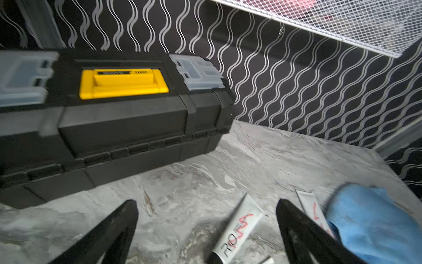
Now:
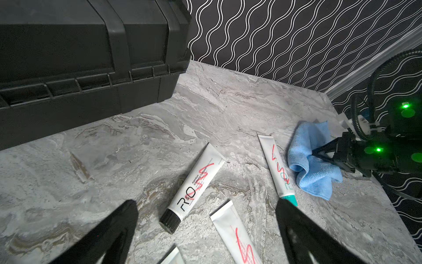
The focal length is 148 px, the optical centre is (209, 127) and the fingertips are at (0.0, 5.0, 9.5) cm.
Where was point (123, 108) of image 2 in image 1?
[181, 158]
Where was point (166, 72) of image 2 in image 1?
[215, 133]
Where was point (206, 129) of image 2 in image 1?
[244, 180]
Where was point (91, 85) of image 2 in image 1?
[169, 143]
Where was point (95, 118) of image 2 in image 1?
[161, 165]
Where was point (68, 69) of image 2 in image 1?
[160, 133]
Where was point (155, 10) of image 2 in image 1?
[214, 97]
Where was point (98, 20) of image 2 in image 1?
[183, 108]
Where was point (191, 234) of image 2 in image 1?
out of view
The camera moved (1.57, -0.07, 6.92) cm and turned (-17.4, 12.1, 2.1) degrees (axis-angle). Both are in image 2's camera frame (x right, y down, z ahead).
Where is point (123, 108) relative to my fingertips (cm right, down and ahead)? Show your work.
In image 1: (181, 158)
Lens distortion: small
With the camera's turn undone = (181, 158) rotated by (17.4, -12.1, -2.1) degrees = (148, 115)
Shift in x = 148 - 123 = 25 px
Pixels from centre = 148 - 209 = -61 px
Depth = (focal length * move right - pixels from centre * move ahead) / shift = (148 * 1.57 - (-61) * 6.92) / 25 = (232.36 - (-422.12)) / 25 = 654.48 / 25 = 26.2 cm
Right of the camera: about -15.2 cm
Down from the camera: about -3.1 cm
From the fingertips = (right, down, depth) - fingertips = (-15.2, -3.1, 26.2) - (0.0, 5.0, 9.5) = (-15.2, -8.1, 16.7) cm
Would closing now pinch that exact spot? no
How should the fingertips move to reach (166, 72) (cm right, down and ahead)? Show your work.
In image 1: (215, 133)
Lens distortion: small, but non-square pixels can throw off triangulation
Depth: about 23.8 cm
Right of the camera: about -6.9 cm
Down from the camera: about -8.3 cm
From the fingertips = (right, down, depth) - fingertips = (-6.9, -8.3, 23.8) - (0.0, 5.0, 9.5) = (-6.9, -13.3, 14.3) cm
Would closing now pinch that exact spot? no
